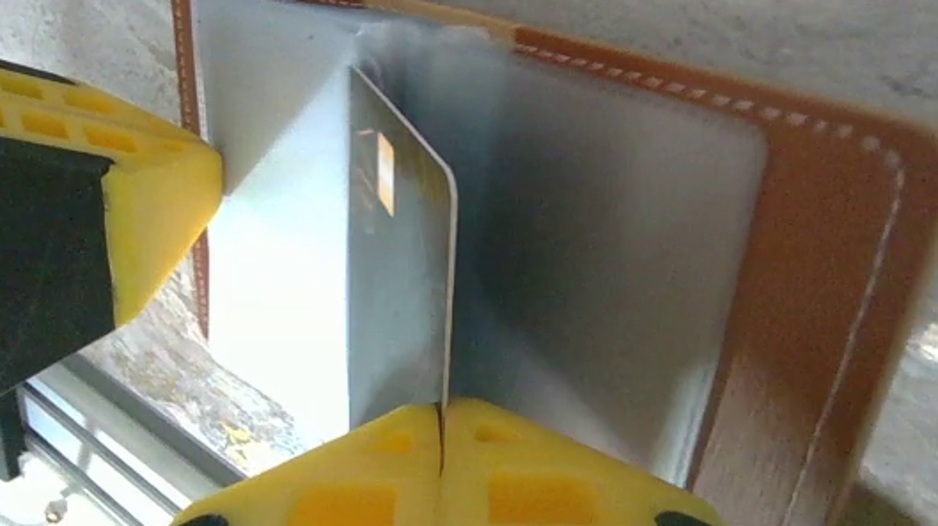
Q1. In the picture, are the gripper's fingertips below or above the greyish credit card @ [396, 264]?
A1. below

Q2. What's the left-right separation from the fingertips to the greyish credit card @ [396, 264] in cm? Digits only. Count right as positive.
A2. -0.7

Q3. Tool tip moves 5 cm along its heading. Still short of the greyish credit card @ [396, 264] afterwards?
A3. no

